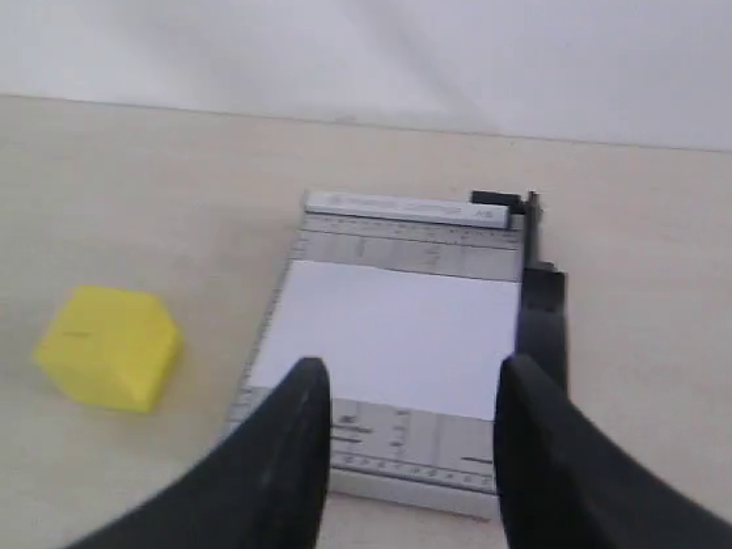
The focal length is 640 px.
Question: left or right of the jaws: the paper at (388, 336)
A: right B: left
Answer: B: left

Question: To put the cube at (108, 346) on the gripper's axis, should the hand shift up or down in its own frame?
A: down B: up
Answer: A: down

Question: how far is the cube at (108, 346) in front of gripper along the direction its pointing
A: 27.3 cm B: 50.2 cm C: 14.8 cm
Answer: A: 27.3 cm

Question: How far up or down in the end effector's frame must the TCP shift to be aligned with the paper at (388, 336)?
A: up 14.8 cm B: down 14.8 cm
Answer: B: down 14.8 cm

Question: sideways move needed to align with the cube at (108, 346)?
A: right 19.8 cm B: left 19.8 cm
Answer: B: left 19.8 cm

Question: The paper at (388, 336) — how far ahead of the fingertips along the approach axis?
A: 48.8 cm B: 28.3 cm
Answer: B: 28.3 cm

